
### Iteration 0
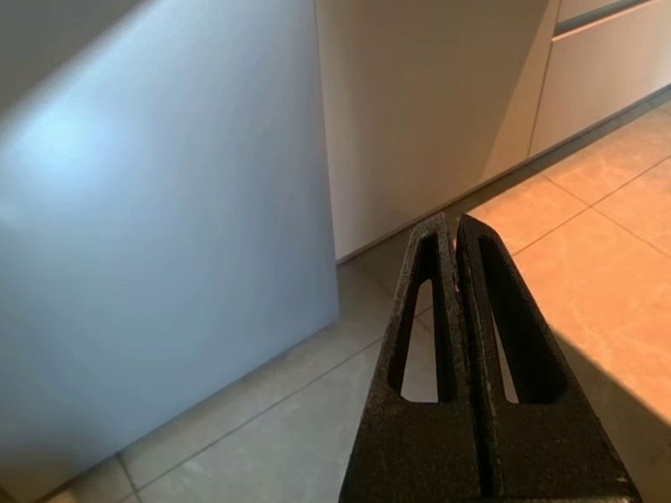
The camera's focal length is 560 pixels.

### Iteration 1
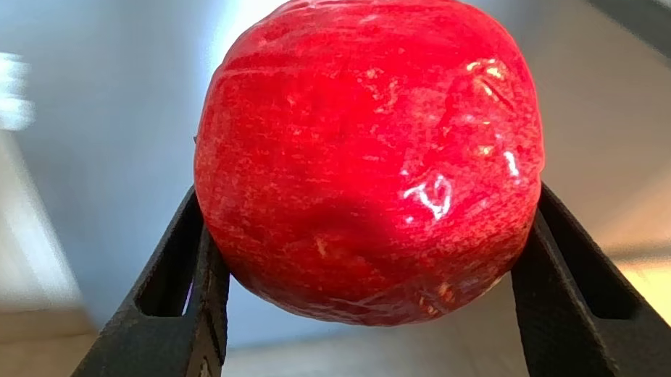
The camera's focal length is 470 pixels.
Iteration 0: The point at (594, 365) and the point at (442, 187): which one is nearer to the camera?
The point at (594, 365).


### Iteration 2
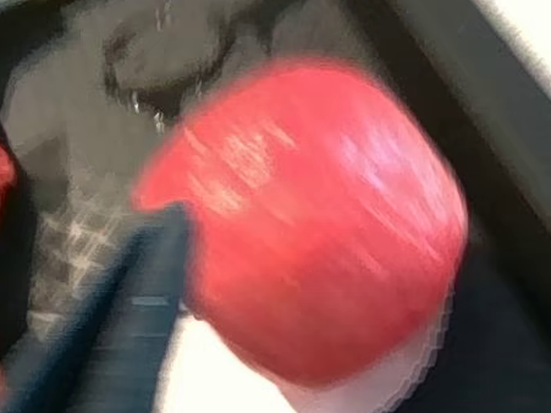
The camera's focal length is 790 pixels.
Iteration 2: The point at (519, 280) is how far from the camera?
8.3 in.

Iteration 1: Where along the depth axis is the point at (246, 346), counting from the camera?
37.6 in.

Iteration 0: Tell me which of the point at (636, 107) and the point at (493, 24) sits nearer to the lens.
The point at (493, 24).

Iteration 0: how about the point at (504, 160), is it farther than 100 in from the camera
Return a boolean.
False

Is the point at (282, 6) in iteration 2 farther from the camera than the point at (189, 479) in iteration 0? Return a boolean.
False

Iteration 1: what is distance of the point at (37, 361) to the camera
34.8 in.

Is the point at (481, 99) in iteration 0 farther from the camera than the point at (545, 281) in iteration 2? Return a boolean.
True

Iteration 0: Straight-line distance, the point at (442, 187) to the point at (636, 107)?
34.6 in.

